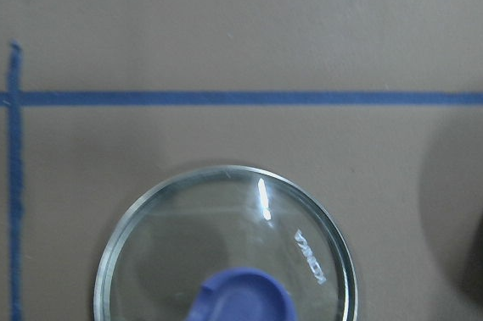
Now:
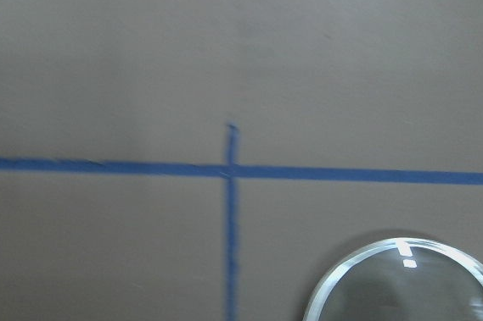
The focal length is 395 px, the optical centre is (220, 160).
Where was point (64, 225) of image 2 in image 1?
out of view
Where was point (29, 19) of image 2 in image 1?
out of view
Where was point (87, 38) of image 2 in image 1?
out of view
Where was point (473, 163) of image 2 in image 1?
[243, 78]
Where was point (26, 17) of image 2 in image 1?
out of view
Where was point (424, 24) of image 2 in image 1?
out of view
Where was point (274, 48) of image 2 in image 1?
out of view
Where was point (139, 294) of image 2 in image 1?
out of view
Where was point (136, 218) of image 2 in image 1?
out of view
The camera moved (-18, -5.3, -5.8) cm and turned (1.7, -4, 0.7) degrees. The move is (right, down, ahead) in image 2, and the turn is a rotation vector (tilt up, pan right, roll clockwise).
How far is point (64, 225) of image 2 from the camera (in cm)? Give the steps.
Same point in image 1: out of view, so can't triangulate
Depth by eye ≈ 31.9 cm
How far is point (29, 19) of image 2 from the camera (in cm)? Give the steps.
Same point in image 1: out of view, so can't triangulate
Depth by eye ≈ 32.7 cm
